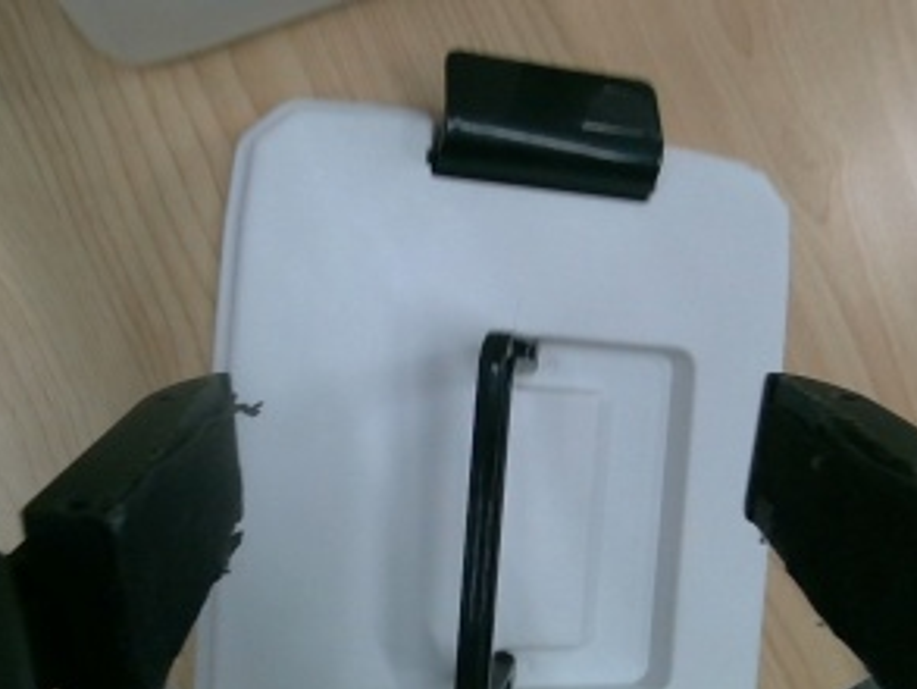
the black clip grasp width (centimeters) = 3
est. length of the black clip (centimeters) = 6
